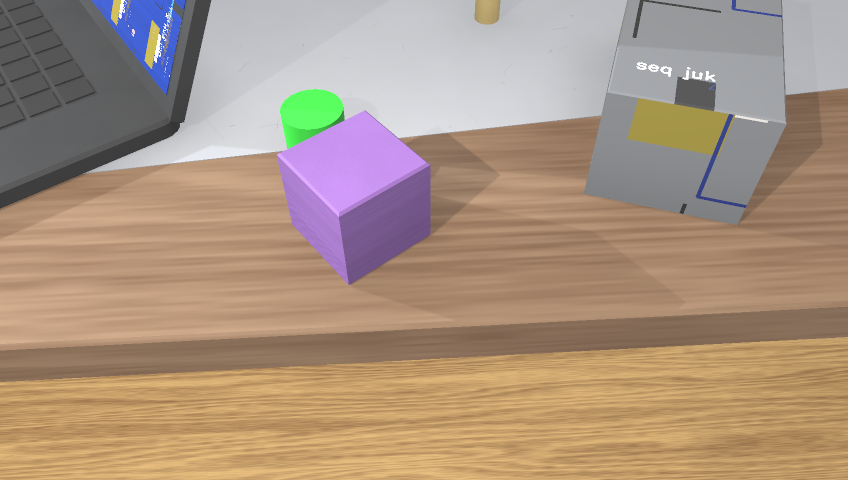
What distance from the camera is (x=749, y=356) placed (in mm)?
1073

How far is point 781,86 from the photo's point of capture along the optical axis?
0.306 meters

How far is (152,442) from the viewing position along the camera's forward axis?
0.991 metres

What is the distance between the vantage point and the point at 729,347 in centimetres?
108.3

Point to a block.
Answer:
(357,194)

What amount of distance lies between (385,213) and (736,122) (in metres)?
0.153

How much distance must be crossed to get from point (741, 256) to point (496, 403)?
0.736 metres

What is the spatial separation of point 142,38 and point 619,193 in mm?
269

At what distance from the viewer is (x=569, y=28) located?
44.9 cm

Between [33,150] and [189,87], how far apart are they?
0.084 m

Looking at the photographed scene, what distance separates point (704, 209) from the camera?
337 mm

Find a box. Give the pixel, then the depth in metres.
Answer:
(692,106), 0.299 metres

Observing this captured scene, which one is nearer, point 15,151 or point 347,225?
point 347,225

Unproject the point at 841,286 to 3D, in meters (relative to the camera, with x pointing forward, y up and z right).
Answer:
(0.316, -0.021, 0.186)

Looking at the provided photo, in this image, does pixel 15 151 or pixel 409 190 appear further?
pixel 15 151

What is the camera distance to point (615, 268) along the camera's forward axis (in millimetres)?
324

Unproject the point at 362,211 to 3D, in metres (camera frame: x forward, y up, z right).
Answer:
(0.291, 0.012, -0.025)

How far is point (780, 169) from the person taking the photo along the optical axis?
36.5 centimetres

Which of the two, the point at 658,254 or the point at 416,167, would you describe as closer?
the point at 416,167
